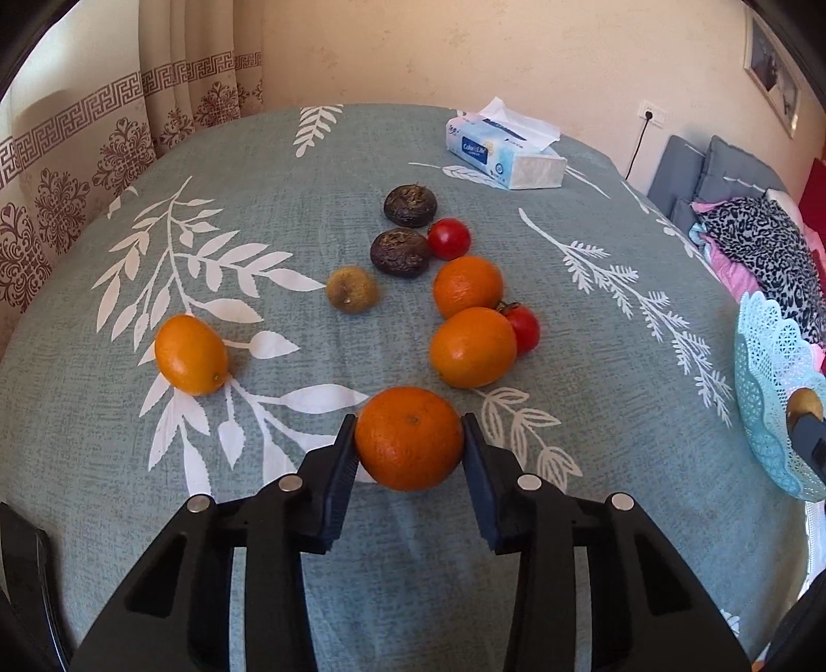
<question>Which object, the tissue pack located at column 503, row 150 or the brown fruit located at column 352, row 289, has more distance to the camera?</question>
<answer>The tissue pack</answer>
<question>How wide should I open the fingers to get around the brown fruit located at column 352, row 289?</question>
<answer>About 1.1 inches</answer>
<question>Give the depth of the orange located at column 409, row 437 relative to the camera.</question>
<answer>About 3.9 inches</answer>
